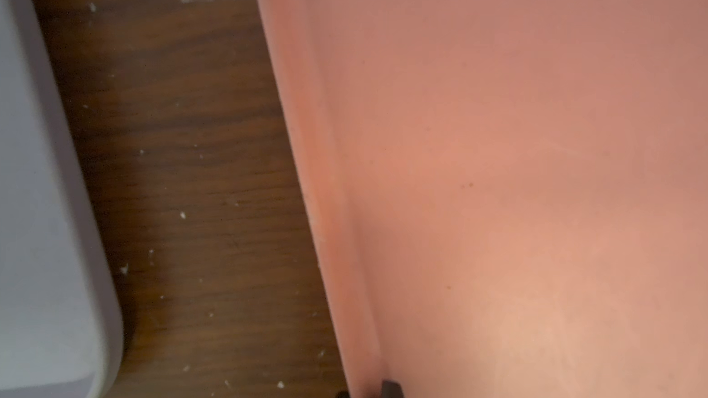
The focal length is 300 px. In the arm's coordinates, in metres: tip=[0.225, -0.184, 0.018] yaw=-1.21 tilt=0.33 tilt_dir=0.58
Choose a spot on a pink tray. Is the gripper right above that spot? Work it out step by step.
Pink tray: at (573, 164)
Where the gripper would land: (349, 380)
Offset right in the image ≈ 0.061 m
Offset up in the image ≈ 0.062 m
Image right, in the arm's axes = (cos(yaw), sin(yaw)) = (cos(-1.21), sin(-1.21)) = (0.353, -0.936)
Image up, in the arm's axes = (-sin(yaw), cos(yaw)) = (0.936, 0.353)
Move = offset right × image right + offset up × image up = 0.061 × (0.353, -0.936) + 0.062 × (0.936, 0.353) = (0.080, -0.035) m
Goal = tip + move = (0.225, -0.184) + (0.080, -0.035) = (0.305, -0.219) m
Length of the move = √(0.080² + (-0.035)²) = 0.087 m
Lined up (within 0.02 m)? 0.087 ≥ 0.02, so no
